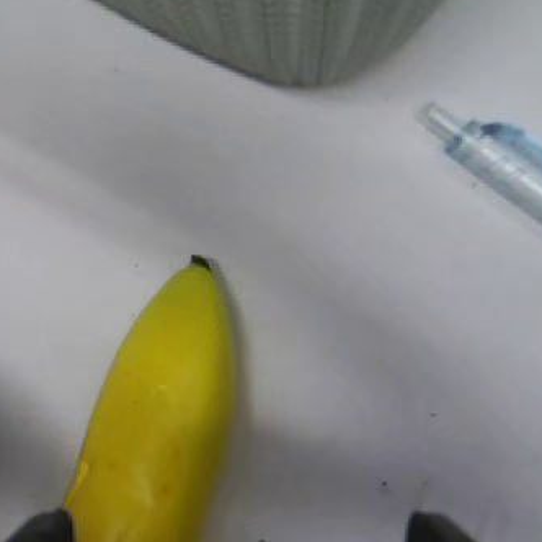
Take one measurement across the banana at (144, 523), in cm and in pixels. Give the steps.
Real size ≈ 3.5 cm
Endpoints: (65, 501), (202, 539)
Apparent size = √((202 - 65)² + (539 - 501)²) = 142 px
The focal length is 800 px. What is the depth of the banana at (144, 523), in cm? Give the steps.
Depth = focal length × real size / apparent size = 800 × 3.5 / 142 = 19.7 cm
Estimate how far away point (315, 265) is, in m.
0.213
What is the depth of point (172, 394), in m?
0.188
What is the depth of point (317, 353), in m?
0.212
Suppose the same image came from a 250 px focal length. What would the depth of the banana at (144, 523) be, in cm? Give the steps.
Depth = focal length × real size / apparent size = 250 × 3.5 / 142 = 6.2 cm
